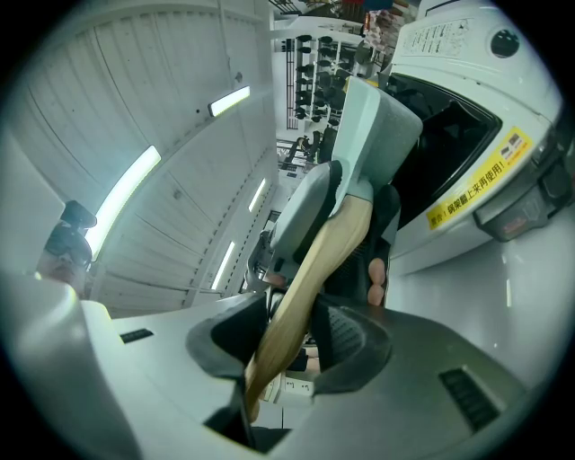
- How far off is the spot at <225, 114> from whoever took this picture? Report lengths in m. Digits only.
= 1.74
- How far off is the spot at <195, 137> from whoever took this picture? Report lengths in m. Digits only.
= 1.40
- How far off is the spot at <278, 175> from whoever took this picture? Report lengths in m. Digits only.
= 4.14
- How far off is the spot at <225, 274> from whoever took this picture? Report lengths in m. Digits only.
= 3.47
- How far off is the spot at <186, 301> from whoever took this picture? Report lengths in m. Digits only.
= 2.13
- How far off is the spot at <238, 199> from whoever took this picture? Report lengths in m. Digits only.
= 3.30
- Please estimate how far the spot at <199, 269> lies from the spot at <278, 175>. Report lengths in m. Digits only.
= 3.40
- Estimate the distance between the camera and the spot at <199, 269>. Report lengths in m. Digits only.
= 2.45
